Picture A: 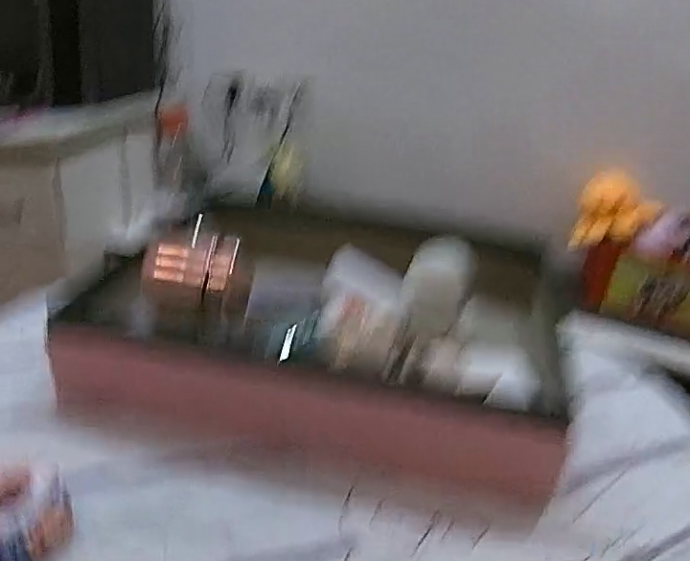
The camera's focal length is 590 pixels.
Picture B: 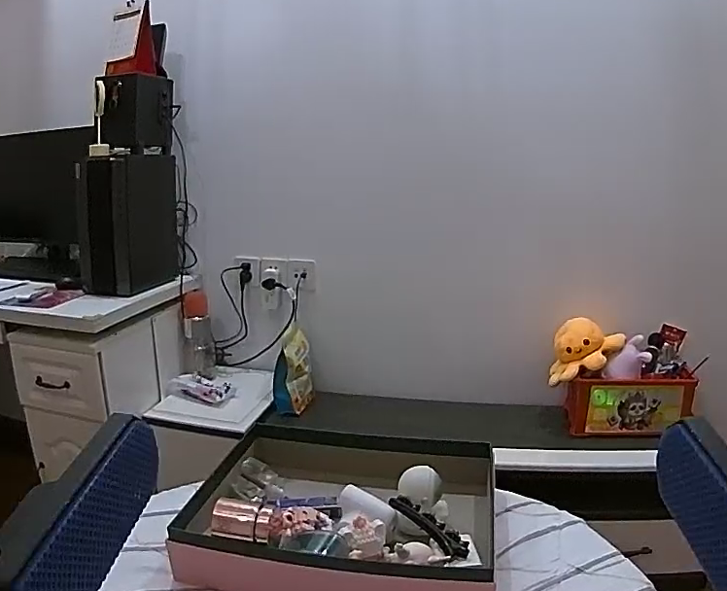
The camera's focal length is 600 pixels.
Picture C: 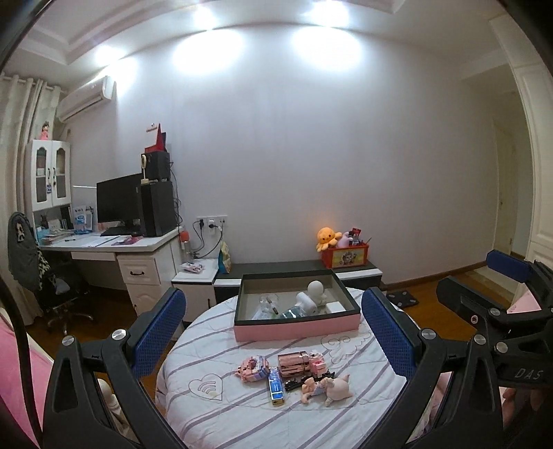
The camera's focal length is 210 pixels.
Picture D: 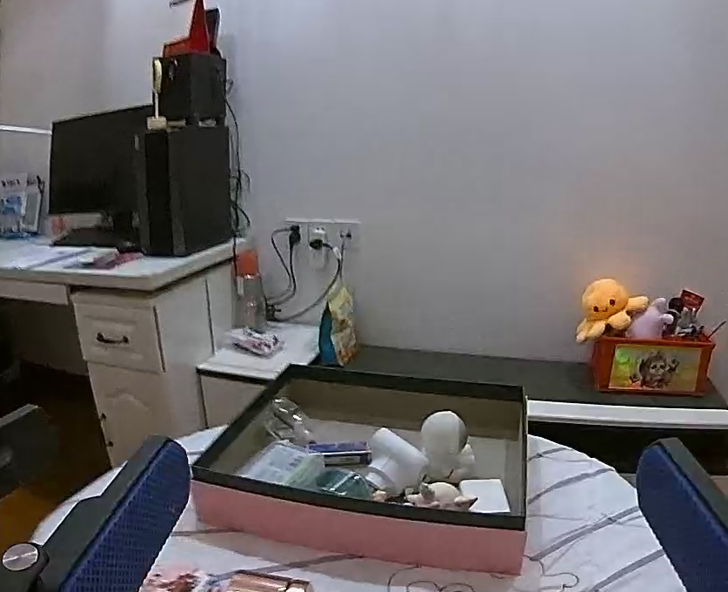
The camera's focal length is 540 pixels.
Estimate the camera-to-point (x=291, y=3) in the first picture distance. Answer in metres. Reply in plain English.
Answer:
Approximately 1.36 m.
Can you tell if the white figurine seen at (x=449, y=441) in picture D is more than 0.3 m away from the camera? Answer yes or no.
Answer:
yes
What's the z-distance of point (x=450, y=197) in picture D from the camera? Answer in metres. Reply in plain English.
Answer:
It's roughly 1.51 m from the lens.
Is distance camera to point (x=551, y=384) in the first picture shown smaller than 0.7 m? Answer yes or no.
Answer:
yes
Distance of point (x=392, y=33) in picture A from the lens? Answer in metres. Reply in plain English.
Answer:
Somewhere near 1.34 m.
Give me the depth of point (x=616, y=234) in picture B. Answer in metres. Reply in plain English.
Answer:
The camera is 1.50 m from point (x=616, y=234) in picture B.
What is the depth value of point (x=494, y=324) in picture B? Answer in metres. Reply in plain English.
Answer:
Estimated at 1.61 m.
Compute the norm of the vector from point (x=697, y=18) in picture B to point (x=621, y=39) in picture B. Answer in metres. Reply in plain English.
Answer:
About 0.25 m.
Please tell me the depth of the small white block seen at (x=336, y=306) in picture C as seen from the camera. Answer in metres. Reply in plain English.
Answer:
About 0.48 m from the camera.
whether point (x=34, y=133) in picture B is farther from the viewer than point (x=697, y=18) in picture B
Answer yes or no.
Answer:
yes
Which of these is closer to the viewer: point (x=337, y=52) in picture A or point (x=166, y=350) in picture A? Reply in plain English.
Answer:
Going with point (x=166, y=350) in picture A.
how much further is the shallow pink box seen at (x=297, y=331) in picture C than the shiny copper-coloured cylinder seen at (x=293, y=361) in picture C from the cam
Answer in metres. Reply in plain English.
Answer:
I'd say 0.10 m.
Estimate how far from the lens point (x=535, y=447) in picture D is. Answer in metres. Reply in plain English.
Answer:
It's roughly 0.54 m from the lens.
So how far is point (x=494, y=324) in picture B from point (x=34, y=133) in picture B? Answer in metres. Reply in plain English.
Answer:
About 1.52 m.
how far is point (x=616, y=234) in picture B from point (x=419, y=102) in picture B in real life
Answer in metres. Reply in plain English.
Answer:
I'd say 0.64 m.
